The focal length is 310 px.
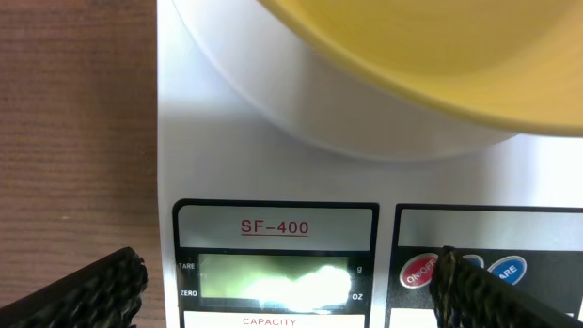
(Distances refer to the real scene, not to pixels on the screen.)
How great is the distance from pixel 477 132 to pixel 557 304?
0.229 ft

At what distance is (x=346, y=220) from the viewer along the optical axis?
0.101 meters

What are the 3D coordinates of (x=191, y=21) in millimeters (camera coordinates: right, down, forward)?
(-29, -41, 88)

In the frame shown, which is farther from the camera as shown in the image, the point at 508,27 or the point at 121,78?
the point at 121,78

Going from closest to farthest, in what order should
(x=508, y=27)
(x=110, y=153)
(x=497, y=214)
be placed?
(x=508, y=27)
(x=497, y=214)
(x=110, y=153)

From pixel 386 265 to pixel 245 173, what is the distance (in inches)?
2.24

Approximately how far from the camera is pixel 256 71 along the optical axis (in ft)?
0.287

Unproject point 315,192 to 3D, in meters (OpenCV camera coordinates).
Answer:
(0.008, 0.009, 0.100)

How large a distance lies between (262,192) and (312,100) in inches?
1.32

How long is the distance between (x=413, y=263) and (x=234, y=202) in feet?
0.210

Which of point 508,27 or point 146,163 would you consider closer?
point 508,27

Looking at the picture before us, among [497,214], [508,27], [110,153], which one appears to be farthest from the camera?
[110,153]

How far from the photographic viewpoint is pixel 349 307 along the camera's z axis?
107mm

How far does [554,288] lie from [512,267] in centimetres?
1.7

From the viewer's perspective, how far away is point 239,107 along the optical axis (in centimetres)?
9.7

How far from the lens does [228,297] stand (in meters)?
0.106

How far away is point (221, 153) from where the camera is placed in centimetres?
9.8

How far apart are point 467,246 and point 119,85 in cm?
14.1

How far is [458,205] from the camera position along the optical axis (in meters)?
0.100

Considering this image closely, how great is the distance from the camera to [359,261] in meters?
0.104

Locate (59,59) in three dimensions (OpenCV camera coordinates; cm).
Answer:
(-9.1, -4.1, 11.9)

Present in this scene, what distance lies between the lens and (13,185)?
0.123 m
